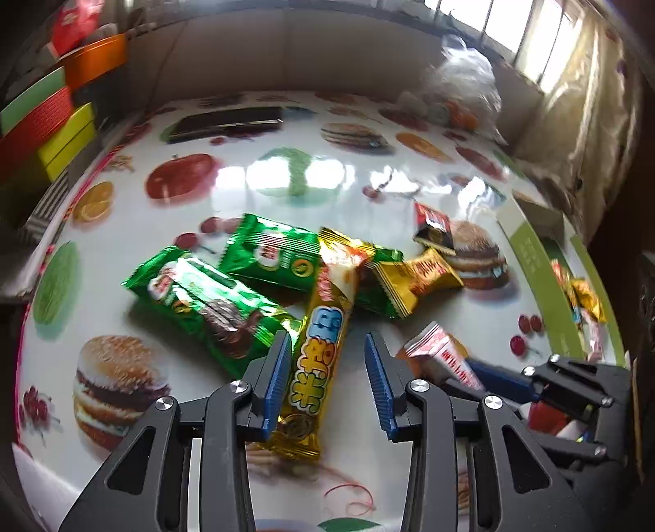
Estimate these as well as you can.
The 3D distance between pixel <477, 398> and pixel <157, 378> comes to 185 mm.
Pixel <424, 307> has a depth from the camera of 172 mm.
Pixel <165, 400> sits 65 mm from the camera.
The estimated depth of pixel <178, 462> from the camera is 49 mm.
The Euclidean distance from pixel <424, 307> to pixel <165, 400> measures 166 mm.
